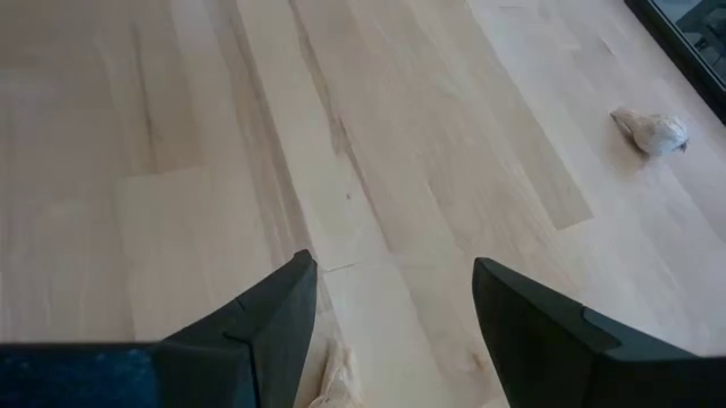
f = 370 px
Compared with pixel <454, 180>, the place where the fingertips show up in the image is lower.
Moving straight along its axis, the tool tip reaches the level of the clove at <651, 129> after 25.1 cm.
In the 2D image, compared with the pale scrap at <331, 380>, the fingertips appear higher.
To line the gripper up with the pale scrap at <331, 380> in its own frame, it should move 2.8 cm to the left and 9.3 cm down.
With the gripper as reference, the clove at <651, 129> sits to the right.
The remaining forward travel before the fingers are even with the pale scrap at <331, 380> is 4.7 cm.
